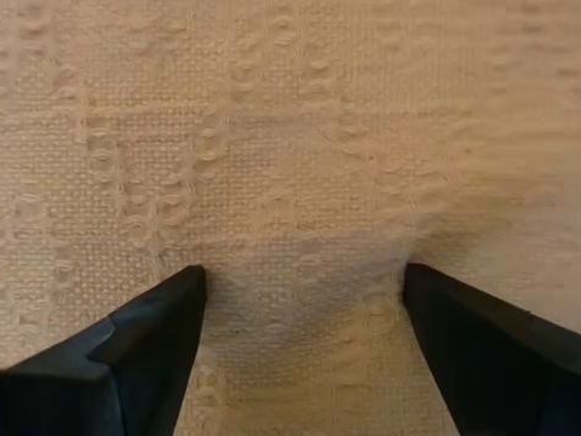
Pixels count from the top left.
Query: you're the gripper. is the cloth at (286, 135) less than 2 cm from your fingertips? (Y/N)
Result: N
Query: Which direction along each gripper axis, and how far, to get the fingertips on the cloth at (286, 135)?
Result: left: 0.6 cm, up: 4.0 cm and forward: 0.6 cm
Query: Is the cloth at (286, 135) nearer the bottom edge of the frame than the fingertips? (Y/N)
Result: N
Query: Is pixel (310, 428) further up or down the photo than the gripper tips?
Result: down
